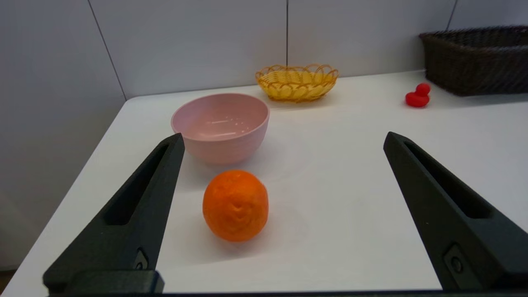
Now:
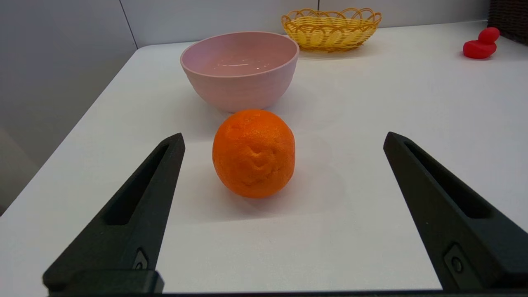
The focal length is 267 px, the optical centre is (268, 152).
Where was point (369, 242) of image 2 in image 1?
[328, 272]
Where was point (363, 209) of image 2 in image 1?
[323, 246]
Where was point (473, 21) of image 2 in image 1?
[413, 71]
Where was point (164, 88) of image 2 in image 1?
[154, 141]
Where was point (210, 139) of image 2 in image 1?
[200, 191]
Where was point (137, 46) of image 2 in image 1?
[125, 98]
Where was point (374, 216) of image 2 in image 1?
[332, 251]
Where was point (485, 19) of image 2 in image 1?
[423, 69]
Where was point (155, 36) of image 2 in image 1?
[142, 89]
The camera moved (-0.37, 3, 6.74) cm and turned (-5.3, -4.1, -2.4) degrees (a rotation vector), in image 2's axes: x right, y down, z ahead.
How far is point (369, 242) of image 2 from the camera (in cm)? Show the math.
Same point in image 1: (328, 272)
Lens distortion: small
With the camera's turn undone = (328, 272) rotated by (5.3, 4.1, 2.4) degrees = (341, 248)
Shift in x = 341 - 369 = -28 px
Pixels from centre = 341 - 268 = 73 px
Depth = (focal length × move right - pixels from centre × move ahead) / shift = (267 × (-0.37) - 73 × 6.74) / (-28) = (-98.79 - 492.02) / (-28) = -590.81 / (-28) = 21.1 cm
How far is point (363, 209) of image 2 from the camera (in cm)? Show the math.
Same point in image 1: (323, 246)
Lens distortion: small
With the camera's turn undone = (323, 246) rotated by (5.3, 4.1, 2.4) degrees = (338, 223)
Shift in x = 338 - 363 = -25 px
Pixels from centre = 338 - 268 = 70 px
Depth = (focal length × move right - pixels from centre × move ahead) / shift = (267 × (-0.37) - 70 × 6.74) / (-25) = (-98.79 - 471.8) / (-25) = -570.59 / (-25) = 22.8 cm
